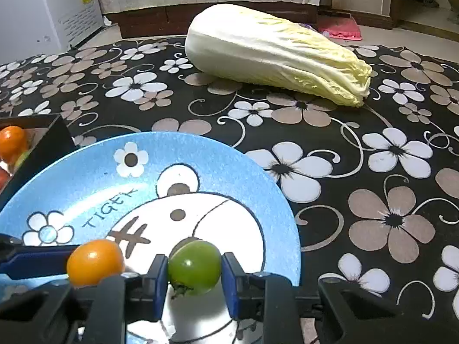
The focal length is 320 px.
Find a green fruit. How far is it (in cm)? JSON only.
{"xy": [195, 263], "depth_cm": 13.9}
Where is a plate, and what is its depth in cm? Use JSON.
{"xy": [145, 191], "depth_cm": 24.2}
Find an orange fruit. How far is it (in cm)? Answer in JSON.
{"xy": [99, 259], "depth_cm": 16.7}
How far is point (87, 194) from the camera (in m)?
0.243
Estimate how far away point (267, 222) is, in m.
0.186
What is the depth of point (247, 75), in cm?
32.6
